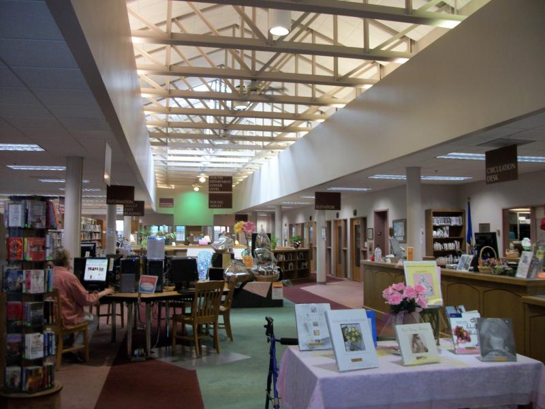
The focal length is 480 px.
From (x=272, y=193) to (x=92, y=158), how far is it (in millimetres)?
9093

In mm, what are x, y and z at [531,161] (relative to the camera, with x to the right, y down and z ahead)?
(4654, -777, 8594)

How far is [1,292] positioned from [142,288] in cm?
235

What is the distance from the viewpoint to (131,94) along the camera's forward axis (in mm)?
6977

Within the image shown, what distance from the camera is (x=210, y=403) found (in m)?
4.51

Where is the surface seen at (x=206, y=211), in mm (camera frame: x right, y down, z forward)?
(-3736, 402, 26922)

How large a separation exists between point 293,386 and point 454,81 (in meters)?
4.74

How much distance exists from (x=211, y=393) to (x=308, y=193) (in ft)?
33.4

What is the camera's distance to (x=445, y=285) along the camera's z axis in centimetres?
719

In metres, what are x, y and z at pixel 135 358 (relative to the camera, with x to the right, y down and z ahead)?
(-1.73, 1.94, 6.05)

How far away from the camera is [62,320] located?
5.71 meters

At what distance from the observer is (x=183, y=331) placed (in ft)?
22.7

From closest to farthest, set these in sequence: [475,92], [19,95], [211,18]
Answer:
[19,95]
[475,92]
[211,18]

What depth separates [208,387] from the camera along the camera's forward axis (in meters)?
4.99

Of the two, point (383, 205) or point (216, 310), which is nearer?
point (216, 310)

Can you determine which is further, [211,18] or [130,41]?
[211,18]

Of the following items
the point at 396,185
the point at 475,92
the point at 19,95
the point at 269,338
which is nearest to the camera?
the point at 269,338

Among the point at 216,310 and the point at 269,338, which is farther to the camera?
the point at 216,310

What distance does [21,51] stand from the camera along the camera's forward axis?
3742mm

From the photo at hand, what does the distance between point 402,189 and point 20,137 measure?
31.6 ft

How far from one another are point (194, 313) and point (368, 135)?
184 inches

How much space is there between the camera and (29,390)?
3738 mm

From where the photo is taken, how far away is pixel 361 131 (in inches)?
362
